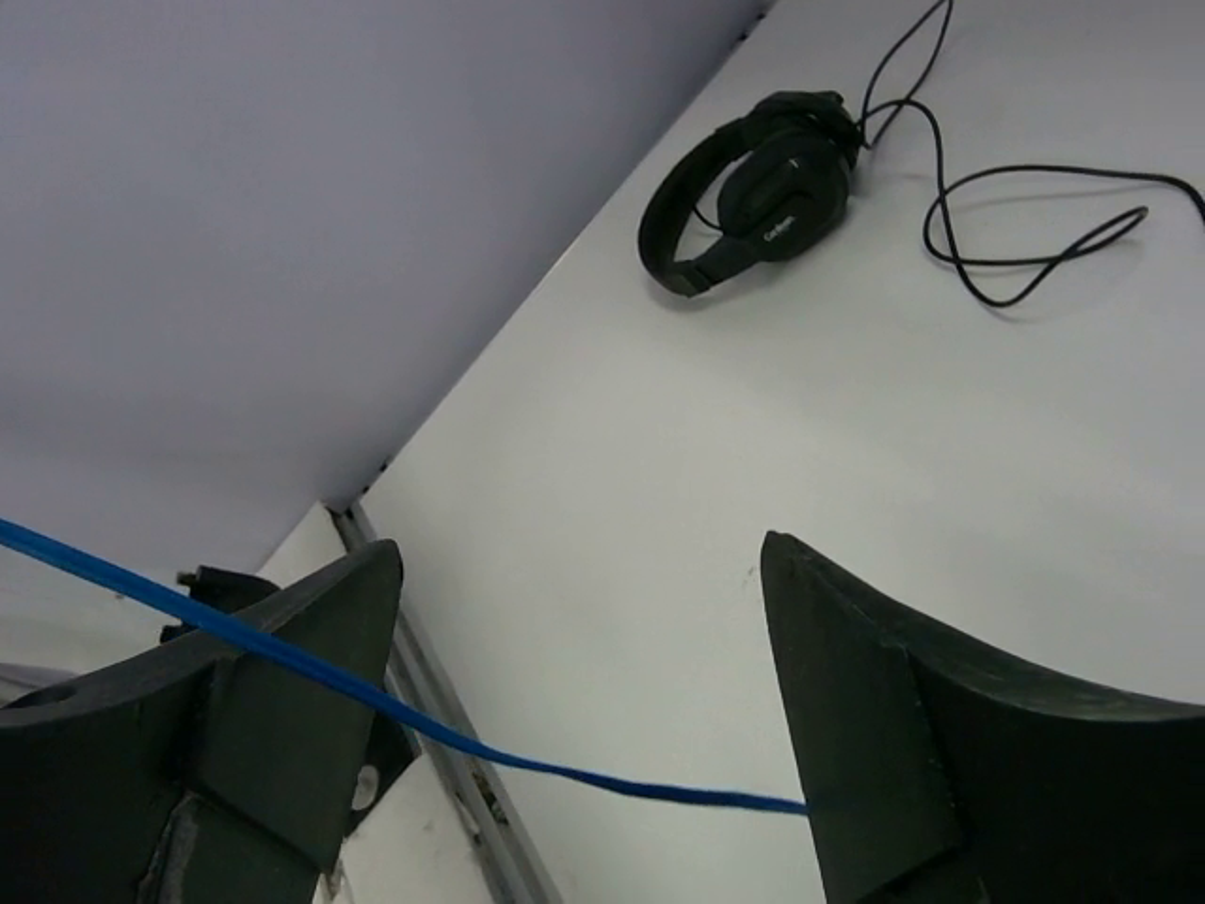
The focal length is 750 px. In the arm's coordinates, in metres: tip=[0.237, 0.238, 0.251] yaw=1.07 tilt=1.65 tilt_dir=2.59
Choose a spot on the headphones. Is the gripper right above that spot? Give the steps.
Headphones: pixel (780, 202)
Where the gripper would land: (948, 852)
Offset right in the picture ≈ 0.035 m (as if seen from straight overhead; perspective puts the point's pixel left of the landing spot)
Offset up in the picture ≈ 0.362 m
Picture right, in the arm's axes = (cos(yaw), sin(yaw)) = (cos(1.07), sin(1.07)) = (0.480, 0.877)
Picture up, in the arm's axes = (-sin(yaw), cos(yaw)) = (-0.877, 0.480)
Move = offset right * picture right + offset up * picture up = 0.035 * (0.480, 0.877) + 0.362 * (-0.877, 0.480) = (-0.301, 0.204) m
Target = tip + move = (0.237, 0.238) + (-0.301, 0.204) = (-0.064, 0.442) m
Distance to move = sqrt((-0.301)^2 + 0.204^2) = 0.364 m
Lined up (within 0.02 m)? 0.364 >= 0.02, so no
